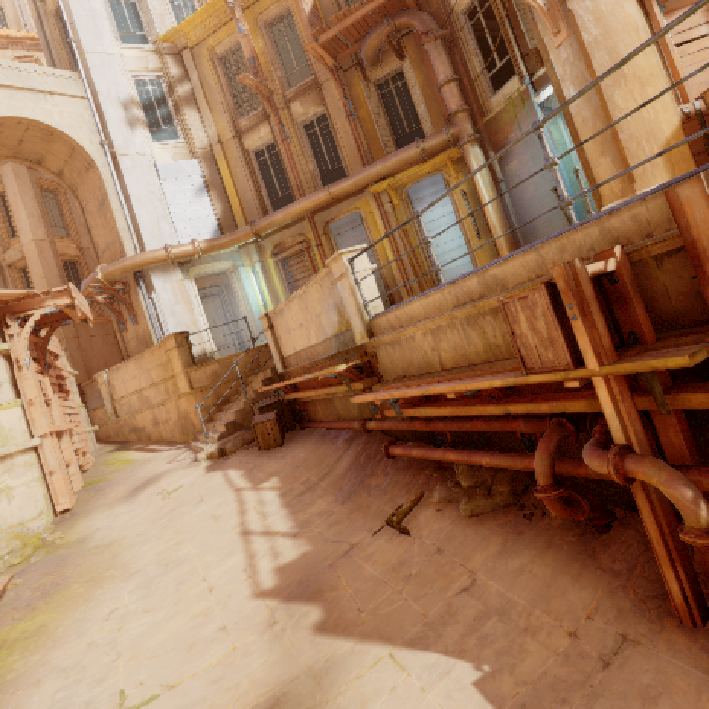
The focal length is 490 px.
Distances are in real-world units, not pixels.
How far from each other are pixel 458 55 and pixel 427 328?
36.7 feet

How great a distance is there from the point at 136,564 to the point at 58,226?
2288 cm

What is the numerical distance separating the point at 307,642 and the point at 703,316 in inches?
174

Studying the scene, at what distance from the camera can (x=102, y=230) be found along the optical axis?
689 inches

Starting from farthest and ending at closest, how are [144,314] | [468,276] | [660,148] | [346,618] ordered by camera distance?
1. [144,314]
2. [660,148]
3. [468,276]
4. [346,618]

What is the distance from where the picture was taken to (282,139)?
16.8 metres

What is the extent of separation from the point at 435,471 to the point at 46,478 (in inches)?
352

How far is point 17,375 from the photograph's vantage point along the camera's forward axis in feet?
35.1

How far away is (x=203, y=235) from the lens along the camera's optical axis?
17.5 meters

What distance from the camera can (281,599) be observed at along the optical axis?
565 centimetres

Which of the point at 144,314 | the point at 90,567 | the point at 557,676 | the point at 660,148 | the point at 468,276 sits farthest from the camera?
the point at 144,314

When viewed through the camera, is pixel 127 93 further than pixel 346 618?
Yes

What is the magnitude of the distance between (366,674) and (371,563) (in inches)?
56.4

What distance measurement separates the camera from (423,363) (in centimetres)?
651

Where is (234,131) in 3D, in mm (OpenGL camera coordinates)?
(-4492, 8332, -17723)

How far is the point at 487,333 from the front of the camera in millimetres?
5251

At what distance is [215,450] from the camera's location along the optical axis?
36.3 ft

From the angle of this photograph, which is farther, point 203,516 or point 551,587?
point 203,516

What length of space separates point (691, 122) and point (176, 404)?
14700 millimetres

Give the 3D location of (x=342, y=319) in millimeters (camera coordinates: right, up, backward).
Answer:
(-213, 633, -8478)

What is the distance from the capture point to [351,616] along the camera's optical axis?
4.92m

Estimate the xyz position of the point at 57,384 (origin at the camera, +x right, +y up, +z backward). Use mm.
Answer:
(-8390, -822, -13853)

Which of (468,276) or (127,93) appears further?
(127,93)
